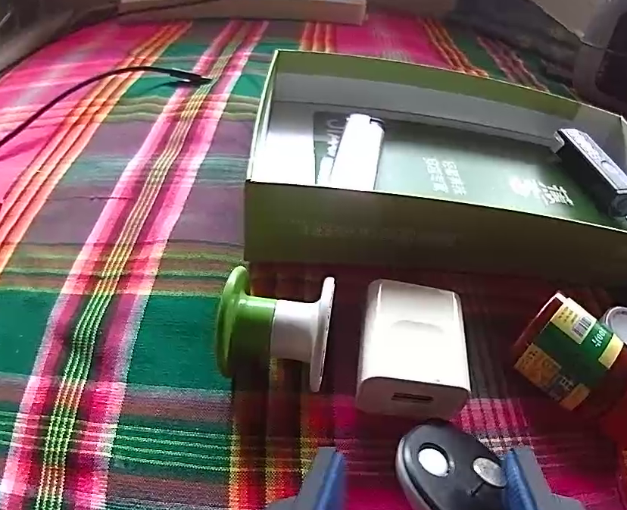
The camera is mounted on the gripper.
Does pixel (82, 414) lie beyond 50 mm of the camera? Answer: yes
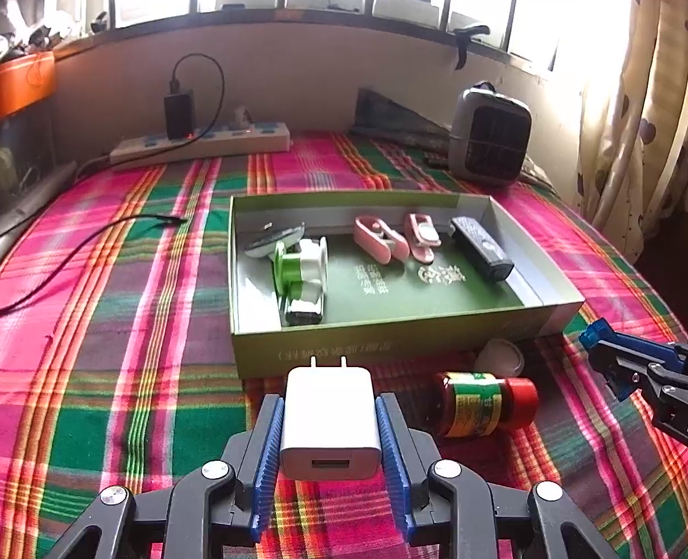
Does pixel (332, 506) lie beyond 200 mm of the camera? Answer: no
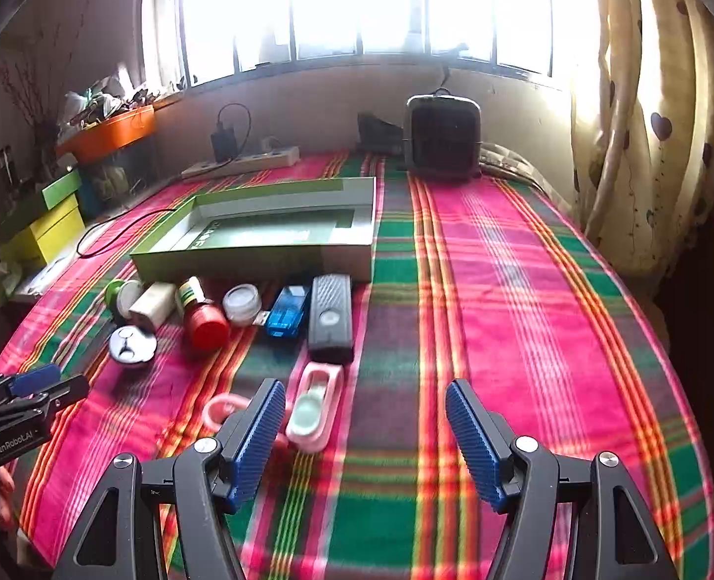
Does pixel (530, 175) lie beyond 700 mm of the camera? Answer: no
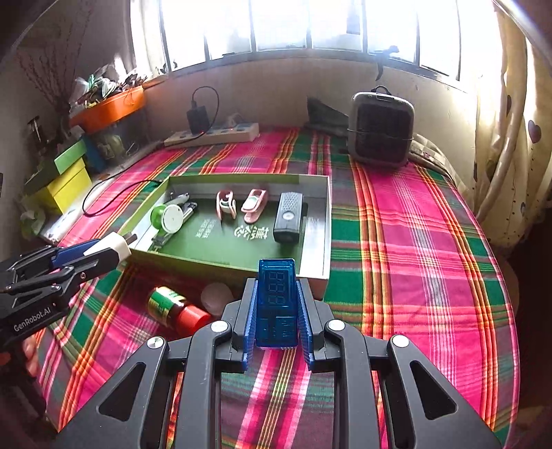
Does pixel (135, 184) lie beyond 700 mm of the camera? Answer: no
